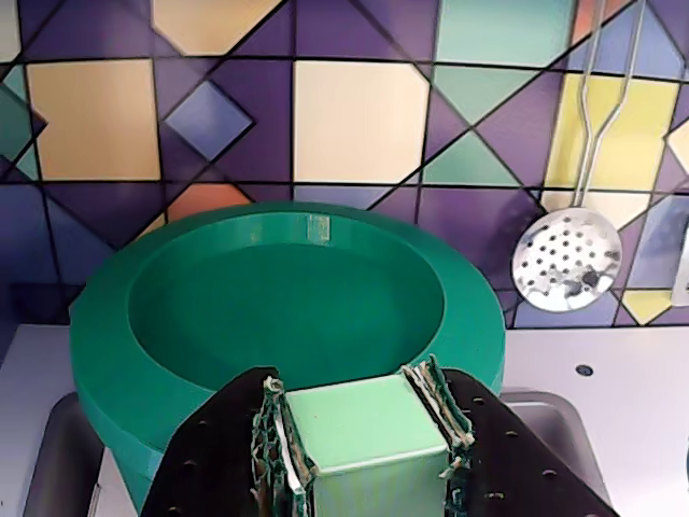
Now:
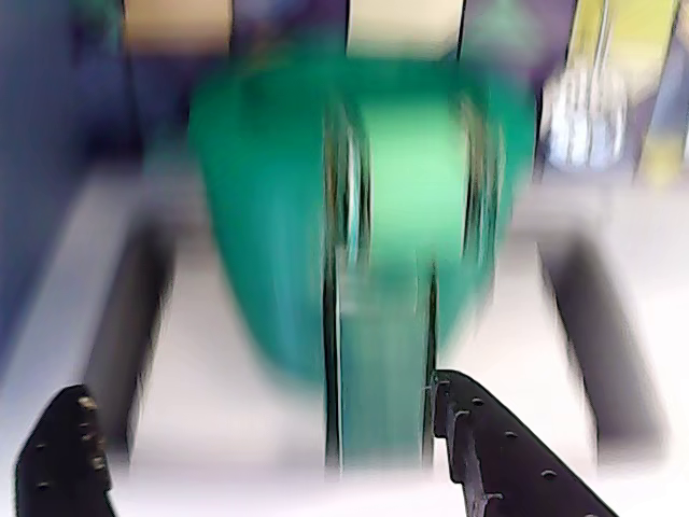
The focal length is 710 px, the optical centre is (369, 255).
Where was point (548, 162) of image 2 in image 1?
[522, 305]
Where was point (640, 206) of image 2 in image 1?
[624, 348]
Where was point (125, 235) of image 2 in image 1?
[49, 417]
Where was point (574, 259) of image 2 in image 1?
[557, 420]
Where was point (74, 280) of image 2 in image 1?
out of view
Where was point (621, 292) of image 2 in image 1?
[613, 461]
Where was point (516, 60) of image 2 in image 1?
[482, 204]
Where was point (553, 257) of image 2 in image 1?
[534, 418]
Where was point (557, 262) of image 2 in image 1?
[538, 423]
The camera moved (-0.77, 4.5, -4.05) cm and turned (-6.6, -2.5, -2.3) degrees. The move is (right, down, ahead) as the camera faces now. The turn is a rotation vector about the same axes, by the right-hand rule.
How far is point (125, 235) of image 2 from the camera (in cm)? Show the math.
Match in image 1: (49, 417)
Lens distortion: too large to triangulate
Depth by eye ≈ 38.6 cm
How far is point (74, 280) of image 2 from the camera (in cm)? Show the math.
Match in image 1: out of view, so can't triangulate
Depth by eye ≈ 35.4 cm
